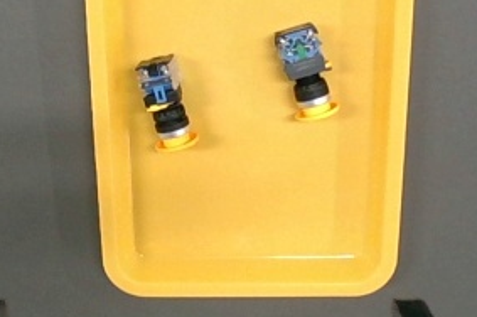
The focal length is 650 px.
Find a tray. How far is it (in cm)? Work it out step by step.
Location: (280, 208)
Endpoints: (93, 107), (407, 107)
Size in pixels = 407 − 93 = 314 px
True size ≈ 26.4 cm
Depth = focal length × true size ÷ size in pixels = 650 × 26.4 ÷ 314 = 54.6 cm
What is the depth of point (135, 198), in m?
0.599
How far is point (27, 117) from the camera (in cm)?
58.2
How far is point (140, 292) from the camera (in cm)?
59.7
